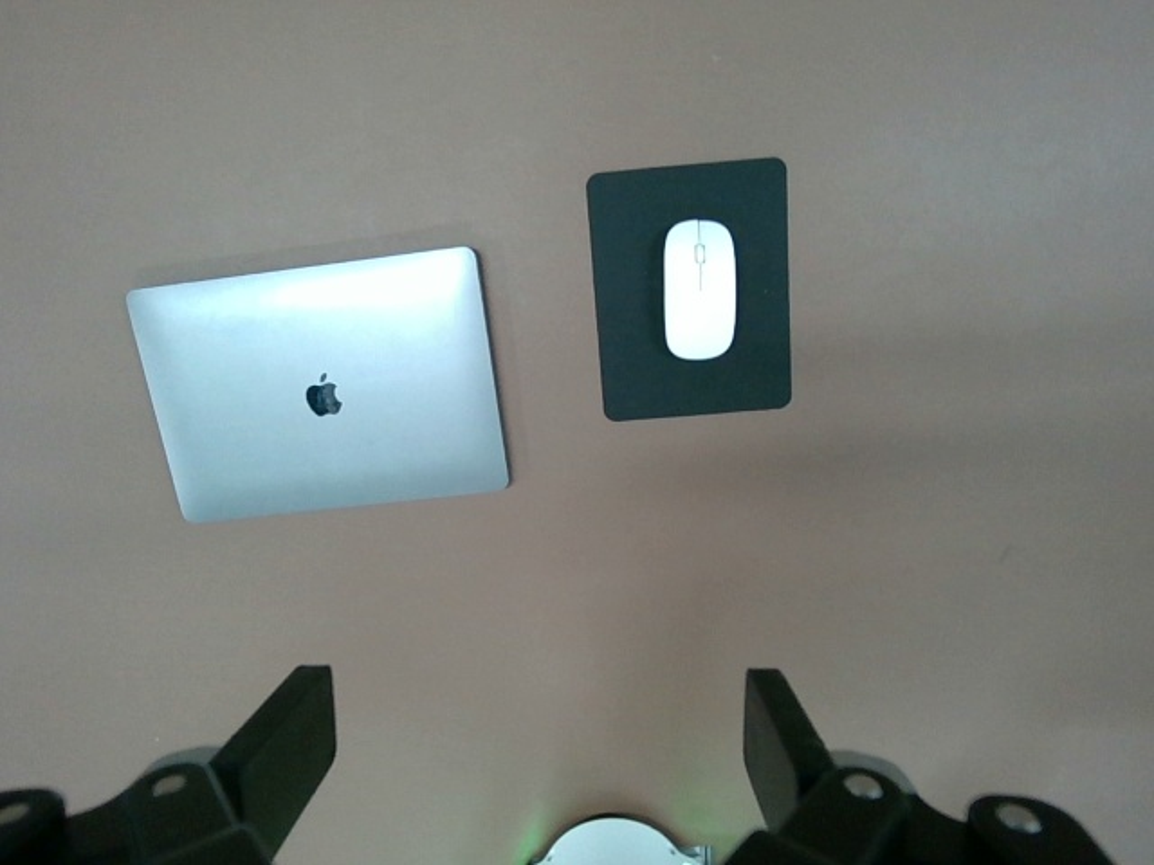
Query: Return the name of the smaller real object: the silver laptop or the white mouse.
Result: The white mouse
Query: The silver laptop doesn't move. Which direction in the frame, up or down, does the white mouse have to travel to reach it?
Result: Down
Query: Pick the silver laptop as your reference: is the white mouse to the left or to the right in the frame?
Result: Right
